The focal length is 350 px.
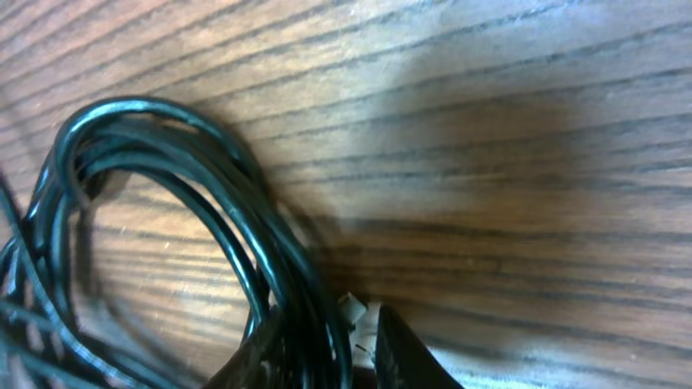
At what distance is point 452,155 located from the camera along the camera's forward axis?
8.2 cm

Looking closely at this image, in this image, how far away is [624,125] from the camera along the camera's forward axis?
6.9cm

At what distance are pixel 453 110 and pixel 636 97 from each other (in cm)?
3.4

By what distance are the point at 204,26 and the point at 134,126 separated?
0.04 metres

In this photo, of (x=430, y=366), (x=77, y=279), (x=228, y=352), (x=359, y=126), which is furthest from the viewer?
(x=77, y=279)

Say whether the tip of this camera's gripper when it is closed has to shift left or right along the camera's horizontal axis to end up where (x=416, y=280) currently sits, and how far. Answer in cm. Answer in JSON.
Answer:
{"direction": "right", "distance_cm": 2.0}

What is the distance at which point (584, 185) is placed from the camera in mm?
74

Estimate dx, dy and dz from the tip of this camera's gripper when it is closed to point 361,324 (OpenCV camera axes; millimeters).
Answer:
(6, 3, 6)

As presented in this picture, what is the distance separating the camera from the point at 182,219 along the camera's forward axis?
0.12 m

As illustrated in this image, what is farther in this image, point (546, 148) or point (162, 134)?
point (162, 134)

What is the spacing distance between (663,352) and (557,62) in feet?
0.22

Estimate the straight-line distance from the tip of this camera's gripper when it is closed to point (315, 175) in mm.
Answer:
40

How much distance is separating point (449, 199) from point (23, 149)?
16.6 cm

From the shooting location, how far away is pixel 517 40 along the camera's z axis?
0.07m

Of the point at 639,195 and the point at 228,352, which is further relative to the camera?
the point at 228,352

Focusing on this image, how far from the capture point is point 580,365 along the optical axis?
0.268 feet

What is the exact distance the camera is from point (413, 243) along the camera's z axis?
0.295 feet

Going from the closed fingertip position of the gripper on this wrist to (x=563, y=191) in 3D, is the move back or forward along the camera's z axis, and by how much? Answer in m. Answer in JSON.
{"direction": "back", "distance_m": 0.019}

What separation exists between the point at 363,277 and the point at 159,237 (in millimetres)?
75

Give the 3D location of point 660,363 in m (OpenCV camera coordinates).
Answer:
(0.069, 0.037, 0.076)

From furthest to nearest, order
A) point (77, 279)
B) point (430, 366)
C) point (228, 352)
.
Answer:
point (77, 279) > point (228, 352) > point (430, 366)

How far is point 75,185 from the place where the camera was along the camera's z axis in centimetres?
11.7

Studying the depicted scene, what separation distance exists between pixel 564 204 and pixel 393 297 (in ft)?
0.16

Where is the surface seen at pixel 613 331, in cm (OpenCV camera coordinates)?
(6.1, 3.1, 7.8)

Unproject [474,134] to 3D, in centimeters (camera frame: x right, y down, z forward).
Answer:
(3.0, -1.3, 8.0)

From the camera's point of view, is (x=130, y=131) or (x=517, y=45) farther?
(x=130, y=131)

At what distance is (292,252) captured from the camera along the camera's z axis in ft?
0.30
